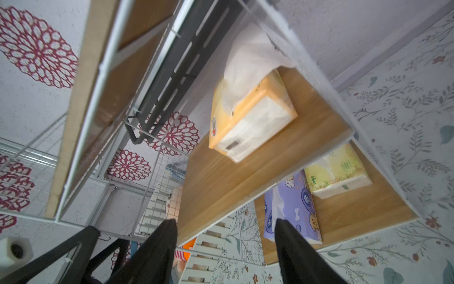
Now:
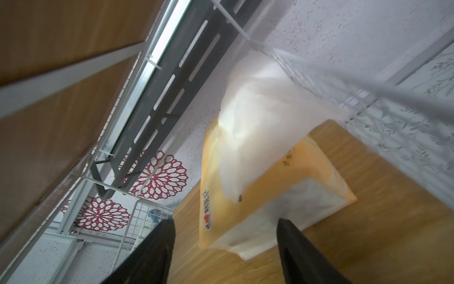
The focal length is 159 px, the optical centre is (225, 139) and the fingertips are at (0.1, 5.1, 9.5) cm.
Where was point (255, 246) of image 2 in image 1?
[242, 151]
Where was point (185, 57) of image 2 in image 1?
[200, 27]
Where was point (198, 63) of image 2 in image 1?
[211, 31]
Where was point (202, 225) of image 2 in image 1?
[211, 136]
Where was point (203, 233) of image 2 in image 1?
[212, 139]
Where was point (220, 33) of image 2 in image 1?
[229, 6]
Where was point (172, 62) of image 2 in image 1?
[189, 31]
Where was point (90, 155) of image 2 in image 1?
[127, 108]
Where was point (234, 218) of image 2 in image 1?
[230, 125]
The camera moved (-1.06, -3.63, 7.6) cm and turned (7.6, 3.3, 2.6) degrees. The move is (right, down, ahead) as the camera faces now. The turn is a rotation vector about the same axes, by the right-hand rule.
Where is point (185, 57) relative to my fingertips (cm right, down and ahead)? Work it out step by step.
In image 1: (200, 27)
Lens distortion: small
Corrected for the turn = (200, 27) rotated by (-7.6, -3.3, -2.6) degrees = (189, 56)
Parallax in x = 189 - 185 = 4 px, too small to triangulate
Depth ≈ 25.0 cm
Right of the camera ≈ -6.3 cm
Down from the camera ≈ -11.9 cm
Offset = (right, down, depth) - fingertips = (-6.3, -11.9, 25.0) - (0.1, 5.1, 9.5) = (-6.4, -17.0, 15.5) cm
Between the fingers? no
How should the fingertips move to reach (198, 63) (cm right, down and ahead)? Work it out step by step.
In image 1: (211, 31)
Lens distortion: small
Corrected for the turn = (211, 31) rotated by (-7.6, -3.3, -2.6) degrees = (199, 60)
Parallax in y = 60 - 63 = -3 px, too small to triangulate
Depth ≈ 23.9 cm
Right of the camera ≈ -4.1 cm
Down from the camera ≈ -10.7 cm
Offset = (right, down, depth) - fingertips = (-4.1, -10.7, 23.9) - (0.1, 5.1, 9.5) = (-4.2, -15.8, 14.4) cm
Between the fingers? no
